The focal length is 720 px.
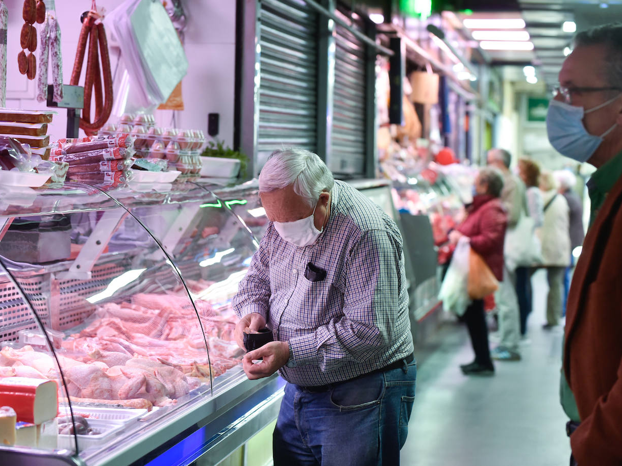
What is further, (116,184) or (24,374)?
(116,184)

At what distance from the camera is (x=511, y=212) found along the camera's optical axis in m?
7.68

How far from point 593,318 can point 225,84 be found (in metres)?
3.26

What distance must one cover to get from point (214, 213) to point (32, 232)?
1057 mm

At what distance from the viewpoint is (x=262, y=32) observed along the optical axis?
487 cm

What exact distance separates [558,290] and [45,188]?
7355 millimetres

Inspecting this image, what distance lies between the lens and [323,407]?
2.48m

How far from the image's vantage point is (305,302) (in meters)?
2.41

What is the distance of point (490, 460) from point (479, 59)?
460 inches

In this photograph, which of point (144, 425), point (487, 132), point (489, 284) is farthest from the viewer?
point (487, 132)

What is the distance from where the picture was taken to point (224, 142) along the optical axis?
14.6ft

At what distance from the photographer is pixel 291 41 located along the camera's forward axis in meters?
5.48

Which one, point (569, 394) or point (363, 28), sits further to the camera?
point (363, 28)

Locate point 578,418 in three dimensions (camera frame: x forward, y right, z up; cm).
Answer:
(208, 77, -53)

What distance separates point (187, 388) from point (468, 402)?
3.71m

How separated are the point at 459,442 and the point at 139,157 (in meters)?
2.98

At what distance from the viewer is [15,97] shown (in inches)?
166

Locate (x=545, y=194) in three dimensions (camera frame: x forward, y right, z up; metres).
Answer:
(9.01, 2.91, 0.48)

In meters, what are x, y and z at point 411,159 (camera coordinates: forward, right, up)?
(9.43, 1.31, 0.96)

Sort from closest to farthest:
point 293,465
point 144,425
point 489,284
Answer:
point 144,425, point 293,465, point 489,284

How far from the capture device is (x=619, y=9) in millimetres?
6777

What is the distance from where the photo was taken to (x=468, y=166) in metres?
13.0

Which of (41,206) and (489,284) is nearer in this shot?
(41,206)
